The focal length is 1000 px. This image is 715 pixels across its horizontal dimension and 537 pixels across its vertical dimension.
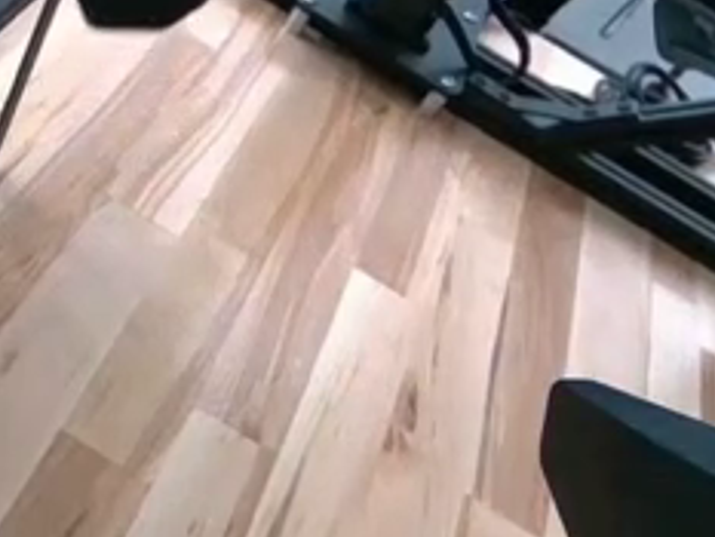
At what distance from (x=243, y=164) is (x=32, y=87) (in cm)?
12.9

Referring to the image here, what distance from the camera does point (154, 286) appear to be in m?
0.475

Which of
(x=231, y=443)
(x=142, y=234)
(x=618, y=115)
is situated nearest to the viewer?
(x=231, y=443)

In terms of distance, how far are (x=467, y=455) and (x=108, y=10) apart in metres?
0.364

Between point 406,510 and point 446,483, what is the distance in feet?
0.105

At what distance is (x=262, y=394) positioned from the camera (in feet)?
1.536

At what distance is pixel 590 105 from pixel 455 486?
400mm

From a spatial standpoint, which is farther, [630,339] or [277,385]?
[630,339]

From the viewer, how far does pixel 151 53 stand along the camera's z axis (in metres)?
0.597

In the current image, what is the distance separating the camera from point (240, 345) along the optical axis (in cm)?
48.0

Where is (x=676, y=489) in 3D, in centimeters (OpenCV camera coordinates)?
(2.6, 1.9, 9.4)

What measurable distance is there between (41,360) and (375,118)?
0.341 metres

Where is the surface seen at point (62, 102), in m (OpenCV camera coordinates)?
(-0.160, -0.091, 0.524)

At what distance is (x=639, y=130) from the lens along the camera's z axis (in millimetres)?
746

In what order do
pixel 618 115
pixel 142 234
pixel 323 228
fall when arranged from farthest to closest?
pixel 618 115
pixel 323 228
pixel 142 234

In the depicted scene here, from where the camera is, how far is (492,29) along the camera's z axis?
0.836 metres

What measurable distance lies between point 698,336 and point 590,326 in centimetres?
10.0

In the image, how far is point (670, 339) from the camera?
2.271 feet

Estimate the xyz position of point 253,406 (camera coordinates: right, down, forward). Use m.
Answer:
(-0.049, 0.063, 0.459)

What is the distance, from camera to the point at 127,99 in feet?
1.822

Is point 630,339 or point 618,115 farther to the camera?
point 618,115

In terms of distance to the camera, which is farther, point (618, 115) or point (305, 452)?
point (618, 115)

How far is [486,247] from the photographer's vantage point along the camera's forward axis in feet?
2.139
